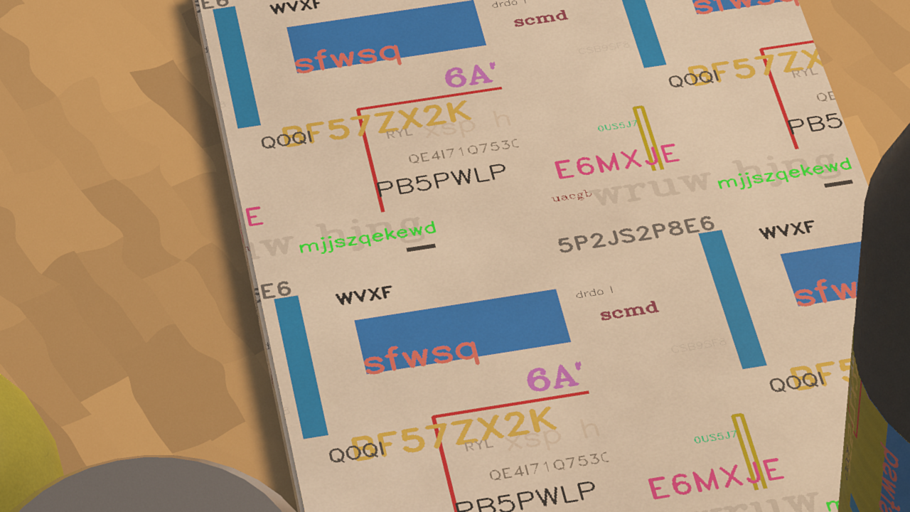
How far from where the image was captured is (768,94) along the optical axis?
3.212 feet

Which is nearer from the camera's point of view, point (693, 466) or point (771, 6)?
point (693, 466)

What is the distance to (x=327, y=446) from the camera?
0.897 metres

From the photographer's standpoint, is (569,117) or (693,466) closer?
(693,466)

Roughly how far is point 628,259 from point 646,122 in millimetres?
51

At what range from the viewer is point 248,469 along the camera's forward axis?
90.5 cm

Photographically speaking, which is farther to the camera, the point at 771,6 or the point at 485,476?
the point at 771,6

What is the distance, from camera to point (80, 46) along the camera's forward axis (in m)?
1.012

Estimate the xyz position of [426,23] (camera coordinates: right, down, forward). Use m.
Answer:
(-0.008, -0.064, 1.002)

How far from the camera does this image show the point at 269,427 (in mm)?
914

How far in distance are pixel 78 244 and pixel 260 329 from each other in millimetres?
59

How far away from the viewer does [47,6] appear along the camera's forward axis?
102.4 centimetres

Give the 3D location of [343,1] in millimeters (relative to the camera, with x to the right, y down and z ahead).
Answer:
(-31, -71, 1009)

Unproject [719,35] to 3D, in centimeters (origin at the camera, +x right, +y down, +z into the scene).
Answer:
(7.3, -6.1, 99.6)

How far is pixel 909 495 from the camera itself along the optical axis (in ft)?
2.362

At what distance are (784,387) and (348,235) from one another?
0.406ft

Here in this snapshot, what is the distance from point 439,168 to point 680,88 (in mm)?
71

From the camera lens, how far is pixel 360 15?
100.5 centimetres

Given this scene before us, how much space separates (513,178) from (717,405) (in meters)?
0.095

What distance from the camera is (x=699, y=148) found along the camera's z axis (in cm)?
96.5

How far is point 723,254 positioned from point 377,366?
9.7cm
